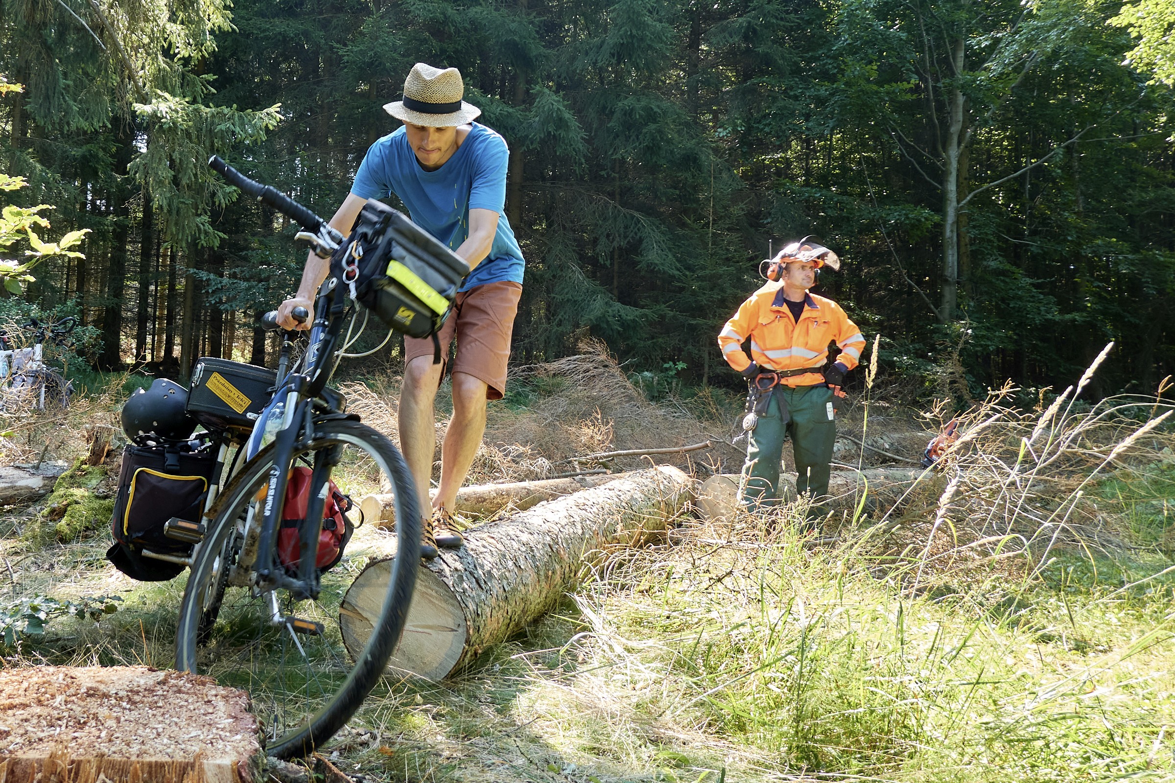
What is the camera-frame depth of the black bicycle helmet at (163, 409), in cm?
315.8
